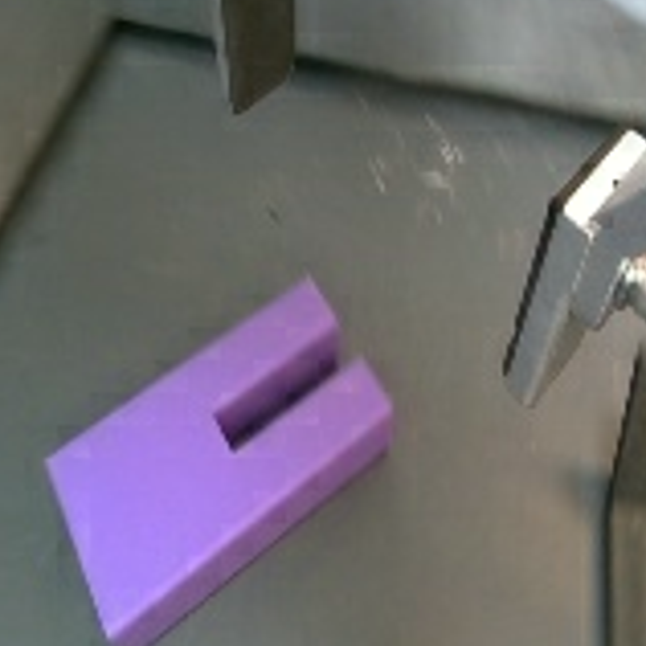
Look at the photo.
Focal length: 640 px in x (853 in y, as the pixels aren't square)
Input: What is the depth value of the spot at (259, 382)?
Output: 8.5 inches
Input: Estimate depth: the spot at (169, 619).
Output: 7.6 inches
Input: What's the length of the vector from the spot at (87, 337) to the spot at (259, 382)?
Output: 3.1 inches
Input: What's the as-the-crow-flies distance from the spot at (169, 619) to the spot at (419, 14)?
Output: 8.9 inches
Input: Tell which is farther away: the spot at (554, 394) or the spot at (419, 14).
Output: the spot at (419, 14)
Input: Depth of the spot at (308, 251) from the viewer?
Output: 10.6 inches
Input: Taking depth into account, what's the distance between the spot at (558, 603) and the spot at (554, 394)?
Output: 2.3 inches
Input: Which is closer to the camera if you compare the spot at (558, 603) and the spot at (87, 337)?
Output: the spot at (558, 603)
